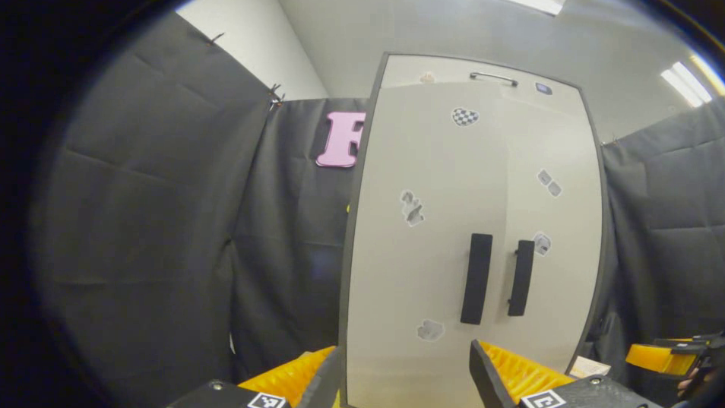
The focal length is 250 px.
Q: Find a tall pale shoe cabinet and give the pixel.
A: (414, 273)
